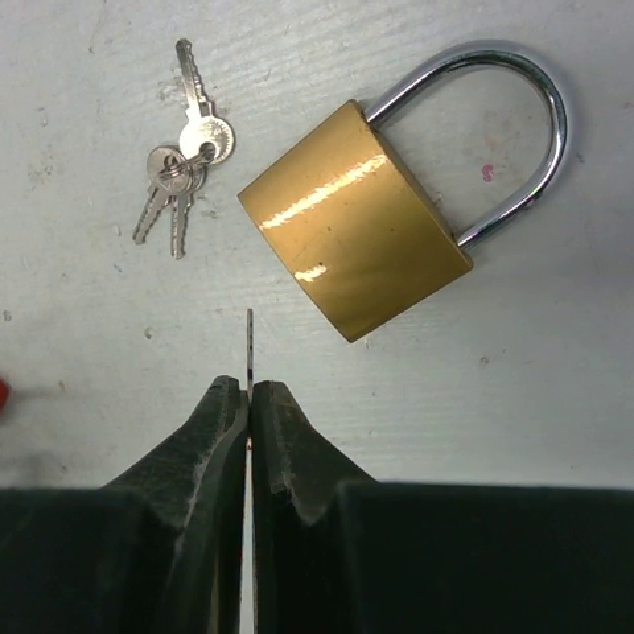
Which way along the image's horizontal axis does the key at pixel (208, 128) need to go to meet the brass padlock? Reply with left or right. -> right
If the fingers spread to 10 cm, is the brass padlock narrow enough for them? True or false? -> true
